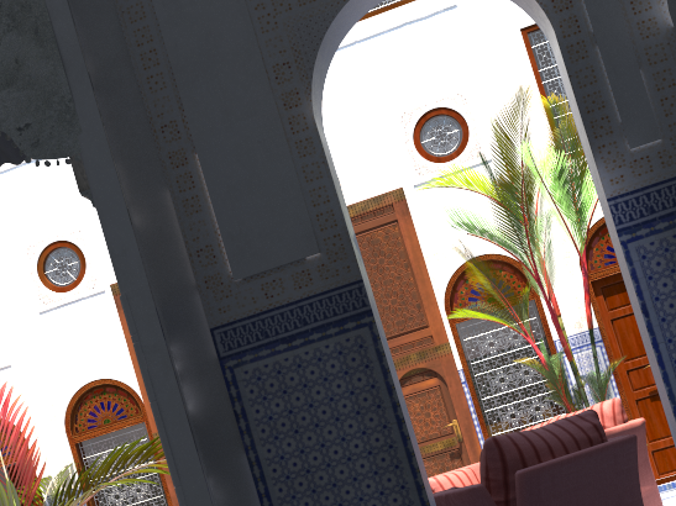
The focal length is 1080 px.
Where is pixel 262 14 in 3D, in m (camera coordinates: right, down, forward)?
(-0.21, -0.66, 3.19)

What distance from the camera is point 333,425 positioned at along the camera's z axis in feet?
9.74

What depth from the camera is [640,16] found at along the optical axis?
3.00m

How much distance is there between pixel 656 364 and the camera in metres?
2.72

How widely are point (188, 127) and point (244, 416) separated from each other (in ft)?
2.75

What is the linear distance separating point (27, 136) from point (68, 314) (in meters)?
5.33

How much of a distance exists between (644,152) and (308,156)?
0.90 metres

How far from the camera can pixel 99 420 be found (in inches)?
313

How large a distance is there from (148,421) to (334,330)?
5.00 m

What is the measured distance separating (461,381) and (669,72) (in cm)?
473

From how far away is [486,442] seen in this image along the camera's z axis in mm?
3529

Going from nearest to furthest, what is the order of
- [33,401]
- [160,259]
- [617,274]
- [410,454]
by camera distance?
[410,454] < [160,259] < [617,274] < [33,401]

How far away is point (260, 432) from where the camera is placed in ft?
9.84

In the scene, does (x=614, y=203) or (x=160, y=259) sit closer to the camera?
(x=614, y=203)

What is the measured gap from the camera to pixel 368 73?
26.1 ft

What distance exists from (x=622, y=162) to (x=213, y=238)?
113cm

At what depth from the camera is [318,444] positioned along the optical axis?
2.97 meters

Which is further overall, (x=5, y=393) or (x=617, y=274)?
(x=5, y=393)

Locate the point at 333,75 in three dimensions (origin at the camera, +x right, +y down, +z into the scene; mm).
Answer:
(-36, -1234, 8007)

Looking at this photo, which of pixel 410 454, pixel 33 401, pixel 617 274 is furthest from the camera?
pixel 33 401

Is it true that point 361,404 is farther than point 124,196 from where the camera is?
No

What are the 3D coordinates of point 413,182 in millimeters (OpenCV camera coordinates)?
(528, -483, 7779)

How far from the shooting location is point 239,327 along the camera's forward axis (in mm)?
3058
